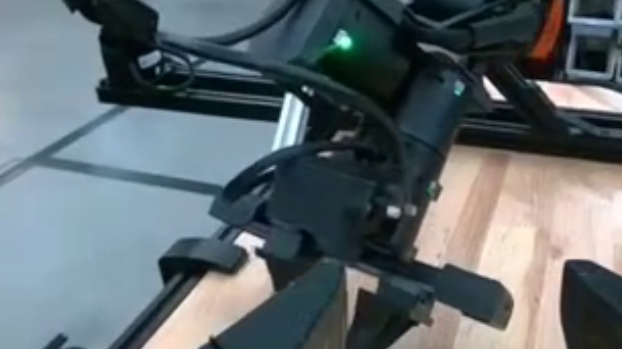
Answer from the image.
Depth check: is the point at (145,207) in front of the point at (578,272) from the camera's point of view? Answer yes or no.
No.
Depth check: is the point at (512,215) in front of the point at (100,203) from the camera's point of view? Answer yes or no.
Yes.
Depth check: is the point at (321,217) in front of the point at (41,27) from the camera's point of view? Answer yes or no.
Yes.
the depth at the point at (70,66)? Use m.
3.42 m.
From the point at (321,217), how far is the point at (512,215)? Use m.
0.24 m.
